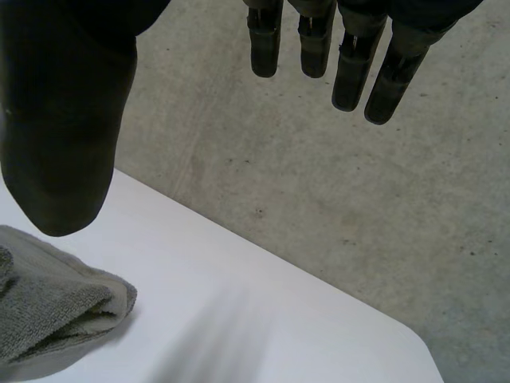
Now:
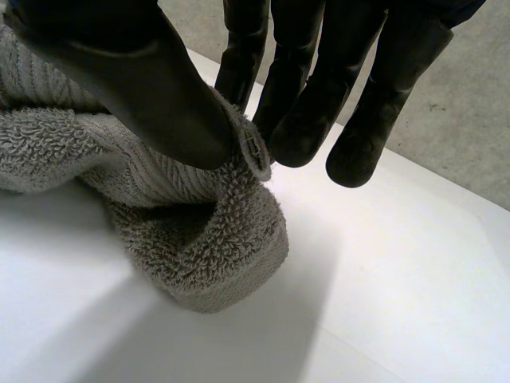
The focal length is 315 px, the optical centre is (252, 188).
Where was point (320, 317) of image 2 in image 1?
out of view
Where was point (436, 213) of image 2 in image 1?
[347, 370]
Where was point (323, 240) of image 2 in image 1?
out of view
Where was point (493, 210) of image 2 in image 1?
[398, 335]
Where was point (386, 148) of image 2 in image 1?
[310, 273]
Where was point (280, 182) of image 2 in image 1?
out of view
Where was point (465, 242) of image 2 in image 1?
out of view
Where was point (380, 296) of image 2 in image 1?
out of view
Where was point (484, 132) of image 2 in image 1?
[386, 263]
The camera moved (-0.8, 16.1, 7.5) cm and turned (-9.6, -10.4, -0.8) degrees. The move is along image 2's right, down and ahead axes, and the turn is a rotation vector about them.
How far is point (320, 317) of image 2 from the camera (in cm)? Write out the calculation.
Same point in image 1: out of view, so can't triangulate
Estimated depth ≈ 17.4 cm
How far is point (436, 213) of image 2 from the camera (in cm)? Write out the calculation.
Same point in image 1: (347, 370)
Lens distortion: small
With the camera's turn undone = (347, 370) rotated by (9.6, 10.4, 0.8) degrees = (401, 317)
Parallax in y = 317 - 213 = 104 px
Pixels from centre = 317 - 188 = 129 px
Depth = (focal length · move down - pixels from centre · move ahead) / parallax = (315 · 16.1 - 129 · 7.5) / 104 = (5071.5 - 967.5) / 104 = 4104 / 104 = 39.5 cm
